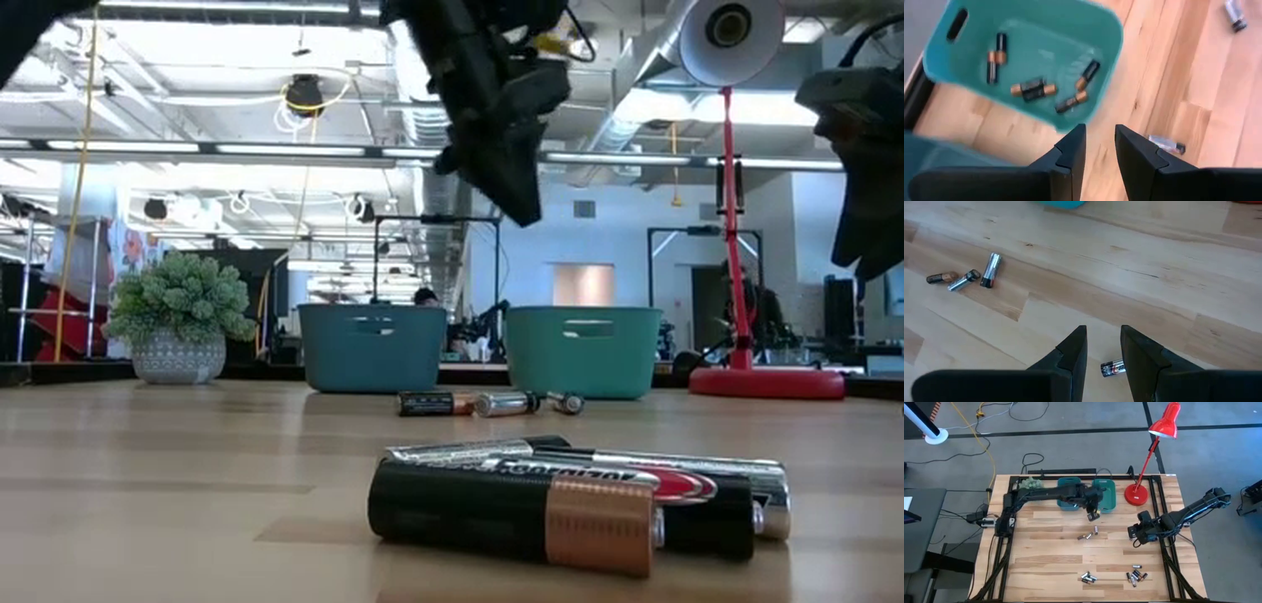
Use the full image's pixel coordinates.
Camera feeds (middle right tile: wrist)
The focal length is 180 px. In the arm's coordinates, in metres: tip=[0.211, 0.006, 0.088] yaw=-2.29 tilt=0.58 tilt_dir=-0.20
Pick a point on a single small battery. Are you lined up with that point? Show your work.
Single small battery: at (1112, 367)
Where the gripper would land: (1122, 332)
Offset right in the image ~ -0.010 m
Offset up in the image ~ -0.037 m
Image right, in the arm's axes = (cos(yaw), sin(yaw)) = (cos(-2.29), sin(-2.29)) = (-0.659, -0.752)
Image up, in the arm's axes = (-sin(yaw), cos(yaw)) = (0.752, -0.659)
Move = offset right * image right + offset up * image up = -0.010 * (-0.659, -0.752) + (-0.037) * (0.752, -0.659) = (-0.021, 0.032) m
New position = tip + move = (0.211, 0.006) + (-0.021, 0.032) = (0.190, 0.038) m
Distance to move = sqrt((-0.021)**2 + 0.032**2) = 0.038 m
Lined up (within 0.02 m)? 0.038 >= 0.02, so no
